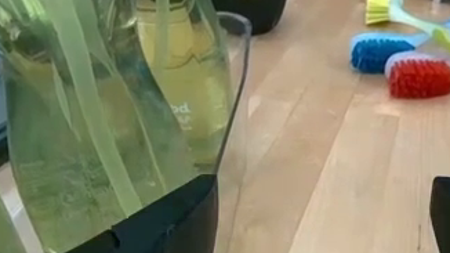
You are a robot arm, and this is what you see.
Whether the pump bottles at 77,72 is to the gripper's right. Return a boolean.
false
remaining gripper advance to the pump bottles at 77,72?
About 6 cm, forward only.
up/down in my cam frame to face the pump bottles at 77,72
Camera frame says up.
